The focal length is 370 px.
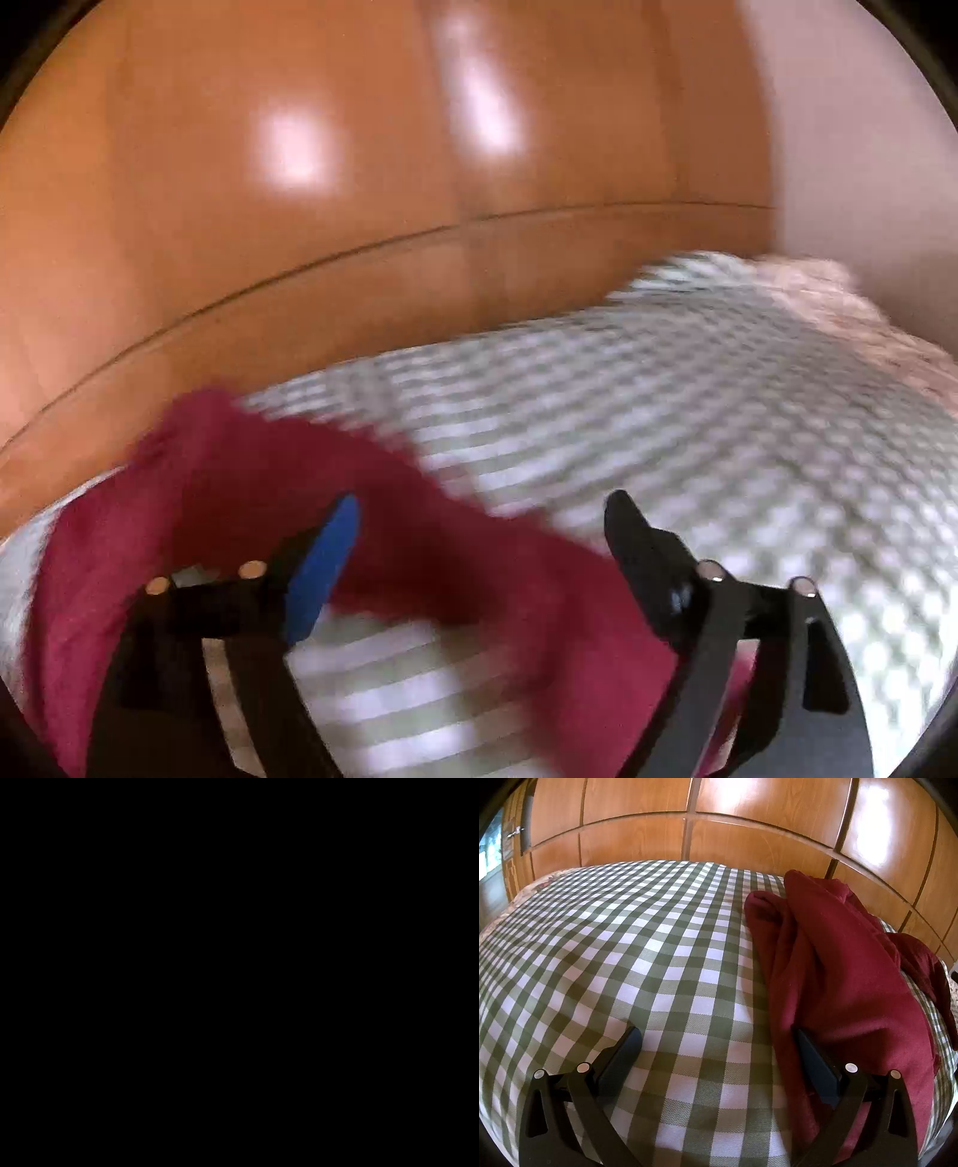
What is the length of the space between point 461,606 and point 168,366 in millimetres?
481

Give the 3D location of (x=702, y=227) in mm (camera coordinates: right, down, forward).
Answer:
(434, -339, 558)

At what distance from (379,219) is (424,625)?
42.1 centimetres

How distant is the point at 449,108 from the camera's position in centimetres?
35.7

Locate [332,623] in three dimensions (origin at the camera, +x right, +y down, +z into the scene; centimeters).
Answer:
(-8.1, 12.5, 16.9)

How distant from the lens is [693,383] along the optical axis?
309 millimetres

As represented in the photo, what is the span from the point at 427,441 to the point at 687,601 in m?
0.240

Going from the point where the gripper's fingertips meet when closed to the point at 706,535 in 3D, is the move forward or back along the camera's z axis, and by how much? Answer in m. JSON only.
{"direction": "forward", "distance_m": 0.045}

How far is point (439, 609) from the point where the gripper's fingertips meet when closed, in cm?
8.5

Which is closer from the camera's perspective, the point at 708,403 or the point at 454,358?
the point at 708,403

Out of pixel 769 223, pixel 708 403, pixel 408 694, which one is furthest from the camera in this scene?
pixel 769 223

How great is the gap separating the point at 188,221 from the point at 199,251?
44 mm

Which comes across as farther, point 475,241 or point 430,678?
point 475,241

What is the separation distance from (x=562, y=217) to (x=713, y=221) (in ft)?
1.224

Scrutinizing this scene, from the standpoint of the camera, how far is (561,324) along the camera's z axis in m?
0.438

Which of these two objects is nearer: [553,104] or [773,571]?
[773,571]

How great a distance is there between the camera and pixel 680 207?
0.526 meters

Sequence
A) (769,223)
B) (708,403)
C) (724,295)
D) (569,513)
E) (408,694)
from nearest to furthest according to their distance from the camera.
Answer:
(408,694) → (569,513) → (708,403) → (724,295) → (769,223)

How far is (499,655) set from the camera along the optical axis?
0.145 metres

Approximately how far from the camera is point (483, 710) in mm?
122

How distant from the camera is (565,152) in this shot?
42.9cm

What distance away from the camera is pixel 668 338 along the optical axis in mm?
379

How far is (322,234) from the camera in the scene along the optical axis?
15.05 inches

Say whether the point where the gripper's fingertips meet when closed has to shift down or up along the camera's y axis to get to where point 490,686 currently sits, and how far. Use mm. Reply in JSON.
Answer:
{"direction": "down", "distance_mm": 93}

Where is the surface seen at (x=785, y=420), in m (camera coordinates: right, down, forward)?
(0.256, 0.015, 0.227)

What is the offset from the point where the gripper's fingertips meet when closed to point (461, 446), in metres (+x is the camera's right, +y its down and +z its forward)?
(-0.013, -0.002, 0.156)

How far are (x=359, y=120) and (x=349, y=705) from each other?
0.535 metres
